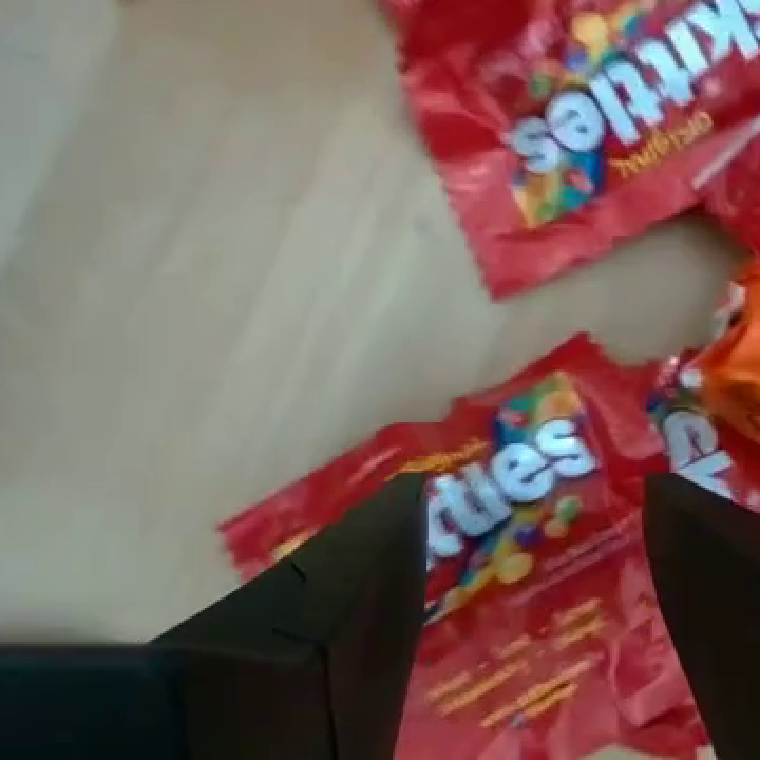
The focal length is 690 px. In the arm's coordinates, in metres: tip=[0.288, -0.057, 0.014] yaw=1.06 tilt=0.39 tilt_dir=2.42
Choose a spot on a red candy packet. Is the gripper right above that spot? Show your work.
Red candy packet: pixel (587, 98)
Spot straight below the gripper: (537, 500)
Gap right in the image ≈ 0.011 m
Gap up in the image ≈ 0.074 m
Image right, in the arm's axes = (cos(yaw), sin(yaw)) = (cos(1.06), sin(1.06)) = (0.489, 0.872)
Image up, in the arm's axes = (-sin(yaw), cos(yaw)) = (-0.872, 0.489)
Move = gap right × image right + gap up × image up = 0.011 × (0.489, 0.872) + 0.074 × (-0.872, 0.489) = (-0.059, 0.046) m
Target = tip + move = (0.288, -0.057) + (-0.059, 0.046) = (0.229, -0.011) m
Distance to move = √((-0.059)² + 0.046²) = 0.075 m
Lined up (within 0.02 m)? 0.075 ≥ 0.02, so no
